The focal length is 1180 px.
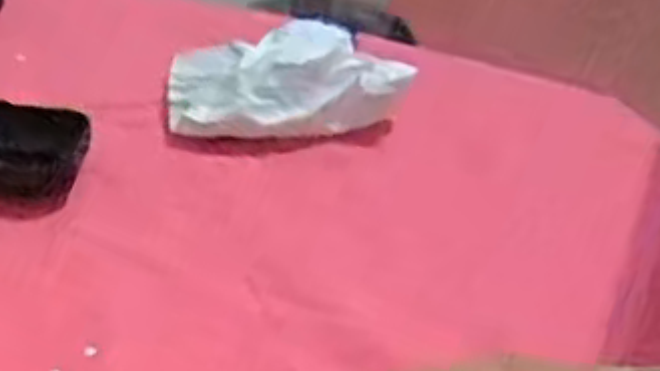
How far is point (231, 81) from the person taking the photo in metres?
0.622

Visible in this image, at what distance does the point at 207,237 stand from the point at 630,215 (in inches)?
9.22

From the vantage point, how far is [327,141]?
2.036 ft

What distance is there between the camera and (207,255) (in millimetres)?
548

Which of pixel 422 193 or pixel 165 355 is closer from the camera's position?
pixel 165 355

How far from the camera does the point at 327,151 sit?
61.9cm

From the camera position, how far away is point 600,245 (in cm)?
65.2

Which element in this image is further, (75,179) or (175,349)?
(75,179)

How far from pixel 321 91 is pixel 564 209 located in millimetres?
147

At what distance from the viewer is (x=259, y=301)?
51.9cm

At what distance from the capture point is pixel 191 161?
607mm

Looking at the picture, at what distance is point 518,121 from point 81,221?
0.242 m

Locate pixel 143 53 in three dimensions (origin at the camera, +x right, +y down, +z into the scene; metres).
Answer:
(-0.105, -0.075, 0.660)

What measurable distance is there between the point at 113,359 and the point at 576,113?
297mm

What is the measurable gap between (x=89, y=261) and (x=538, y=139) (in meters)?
0.254

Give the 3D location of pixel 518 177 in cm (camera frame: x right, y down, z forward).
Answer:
(10.0, -0.4, 64.5)

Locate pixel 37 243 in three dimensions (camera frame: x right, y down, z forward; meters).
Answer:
(-0.138, 0.027, 0.547)

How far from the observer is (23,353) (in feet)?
1.605

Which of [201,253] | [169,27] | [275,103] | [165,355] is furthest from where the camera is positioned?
[169,27]

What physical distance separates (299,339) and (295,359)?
1.2cm

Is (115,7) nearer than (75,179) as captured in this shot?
No

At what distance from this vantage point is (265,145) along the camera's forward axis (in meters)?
0.616

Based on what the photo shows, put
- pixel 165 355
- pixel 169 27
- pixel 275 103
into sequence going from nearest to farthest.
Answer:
pixel 165 355 < pixel 275 103 < pixel 169 27
